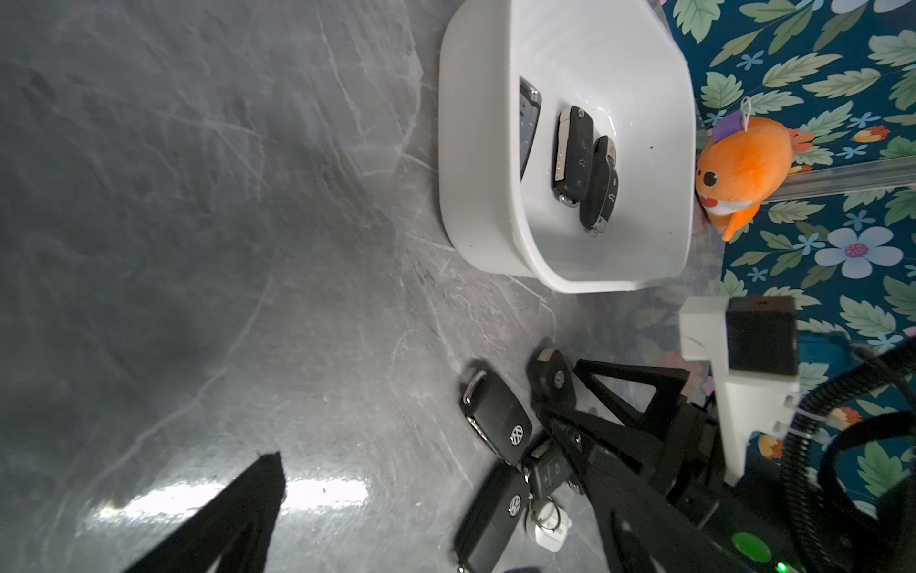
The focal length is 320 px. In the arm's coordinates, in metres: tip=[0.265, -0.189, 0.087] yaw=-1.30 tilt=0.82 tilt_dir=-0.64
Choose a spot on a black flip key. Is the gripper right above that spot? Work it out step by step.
Black flip key: at (491, 407)
Going straight down, the gripper lands at: (341, 402)
Error right in the image ≈ 0.088 m
Error up in the image ≈ -0.018 m
Image right, in the arm's axes = (cos(yaw), sin(yaw)) = (cos(-1.30), sin(-1.30)) = (0.267, -0.964)
Image up, in the arm's axes = (-sin(yaw), cos(yaw)) = (0.964, 0.267)
Move = error right × image right + error up × image up = 0.088 × (0.267, -0.964) + (-0.018) × (0.964, 0.267) = (0.006, -0.090) m
New position = tip + move = (0.265, -0.189) + (0.006, -0.090) = (0.271, -0.279) m
Length of the move = √(0.006² + (-0.090)²) = 0.090 m
Lined up (within 0.02 m)? 0.090 ≥ 0.02, so no
